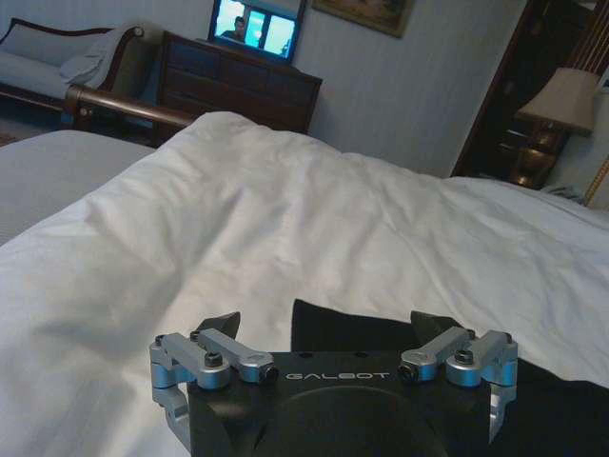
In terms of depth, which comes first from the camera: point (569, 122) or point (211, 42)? point (569, 122)
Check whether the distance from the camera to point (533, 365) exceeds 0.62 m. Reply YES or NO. NO.
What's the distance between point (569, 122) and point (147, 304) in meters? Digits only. 2.52
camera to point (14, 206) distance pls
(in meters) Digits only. 0.74
